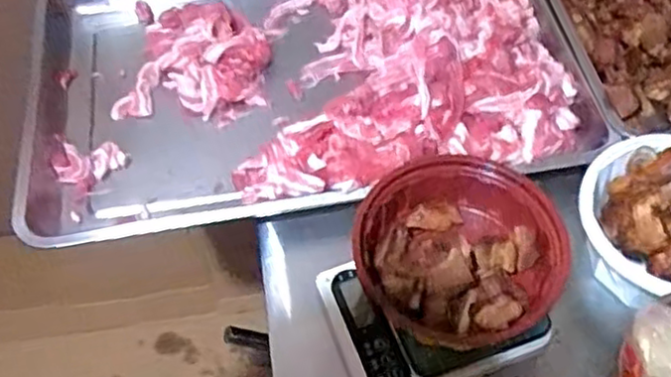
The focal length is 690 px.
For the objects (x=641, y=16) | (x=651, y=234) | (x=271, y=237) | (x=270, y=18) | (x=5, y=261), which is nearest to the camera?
(x=651, y=234)

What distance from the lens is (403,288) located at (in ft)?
1.896

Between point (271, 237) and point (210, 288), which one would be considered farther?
point (210, 288)

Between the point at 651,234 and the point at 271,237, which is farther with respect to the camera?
the point at 271,237

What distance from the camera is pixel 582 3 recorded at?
785 millimetres

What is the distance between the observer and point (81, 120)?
2.626 ft

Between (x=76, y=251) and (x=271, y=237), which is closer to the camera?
(x=271, y=237)

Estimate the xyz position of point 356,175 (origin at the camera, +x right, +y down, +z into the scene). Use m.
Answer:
(0.020, -0.013, 0.659)

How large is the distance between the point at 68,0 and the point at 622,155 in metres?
0.679

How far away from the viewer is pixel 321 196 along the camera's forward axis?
0.659 metres

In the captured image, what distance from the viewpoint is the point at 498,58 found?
2.307ft

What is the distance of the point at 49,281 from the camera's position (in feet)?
4.763

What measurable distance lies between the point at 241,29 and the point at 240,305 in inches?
32.34

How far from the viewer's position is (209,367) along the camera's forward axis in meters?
1.452

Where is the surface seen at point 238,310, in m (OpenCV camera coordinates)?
(-0.207, 0.260, 1.480)

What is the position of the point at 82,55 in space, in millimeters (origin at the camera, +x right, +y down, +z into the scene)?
(-309, -163, 848)

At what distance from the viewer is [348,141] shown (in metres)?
0.663

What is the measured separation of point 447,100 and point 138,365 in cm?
107.3

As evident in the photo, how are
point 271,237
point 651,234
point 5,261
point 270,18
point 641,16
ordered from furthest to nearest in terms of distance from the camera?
point 5,261
point 270,18
point 641,16
point 271,237
point 651,234

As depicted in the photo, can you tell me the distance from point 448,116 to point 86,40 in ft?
1.614

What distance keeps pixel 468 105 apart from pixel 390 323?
8.99 inches

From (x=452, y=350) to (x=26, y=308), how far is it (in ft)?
3.809

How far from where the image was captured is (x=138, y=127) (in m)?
0.783
